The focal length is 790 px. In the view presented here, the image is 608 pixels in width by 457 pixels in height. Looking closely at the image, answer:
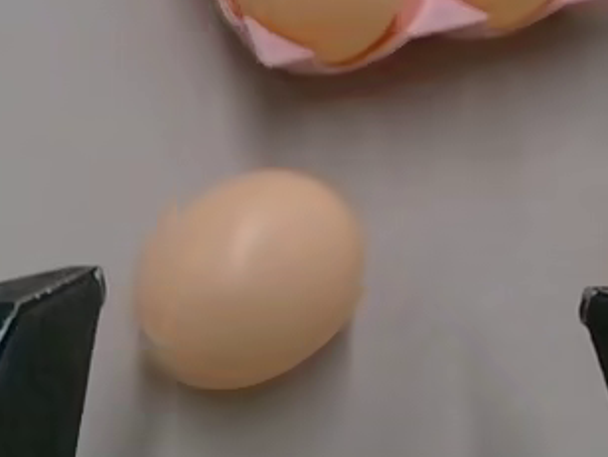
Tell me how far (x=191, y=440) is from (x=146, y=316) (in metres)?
0.025

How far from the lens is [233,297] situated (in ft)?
0.440

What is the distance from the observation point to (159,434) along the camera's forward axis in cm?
14.5

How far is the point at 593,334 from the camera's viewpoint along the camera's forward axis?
0.104 m

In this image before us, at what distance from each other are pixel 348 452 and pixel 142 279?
0.052 meters

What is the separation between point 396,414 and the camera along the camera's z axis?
0.516 feet

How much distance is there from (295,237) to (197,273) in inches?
0.72

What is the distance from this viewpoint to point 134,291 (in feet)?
0.512

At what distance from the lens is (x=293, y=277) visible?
0.445 ft

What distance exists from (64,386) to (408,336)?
0.309 feet

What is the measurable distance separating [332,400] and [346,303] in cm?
2.3

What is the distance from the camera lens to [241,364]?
13.7cm

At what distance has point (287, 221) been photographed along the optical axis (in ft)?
0.461

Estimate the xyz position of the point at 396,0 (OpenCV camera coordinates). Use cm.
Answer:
(2.1, -5.1, 17.7)

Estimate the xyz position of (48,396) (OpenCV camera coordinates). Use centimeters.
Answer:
(-2.6, 1.7, 7.9)

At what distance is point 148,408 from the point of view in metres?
0.147

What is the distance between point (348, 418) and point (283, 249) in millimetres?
40

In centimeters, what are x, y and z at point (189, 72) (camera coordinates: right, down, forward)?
(-2.8, -3.8, 19.0)
